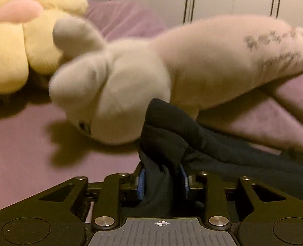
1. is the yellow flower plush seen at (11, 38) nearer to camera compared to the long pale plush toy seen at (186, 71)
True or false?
False
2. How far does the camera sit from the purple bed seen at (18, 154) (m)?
I'd say 0.264 meters.
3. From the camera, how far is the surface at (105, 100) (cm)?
Depth: 25.2 centimeters.
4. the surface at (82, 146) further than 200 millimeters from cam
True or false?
True
